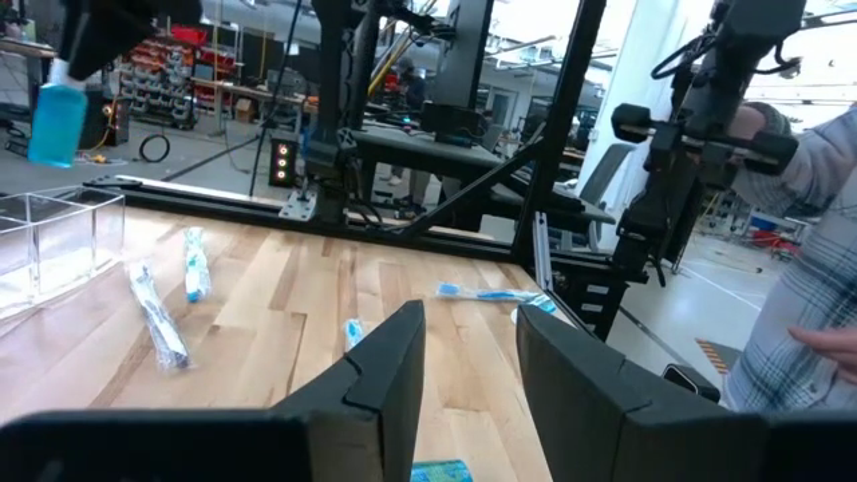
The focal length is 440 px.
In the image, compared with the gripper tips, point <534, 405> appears lower.
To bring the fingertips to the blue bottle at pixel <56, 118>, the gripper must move 33 cm left, 3 cm up and 28 cm forward.
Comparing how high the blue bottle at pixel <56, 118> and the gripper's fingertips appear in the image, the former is higher.
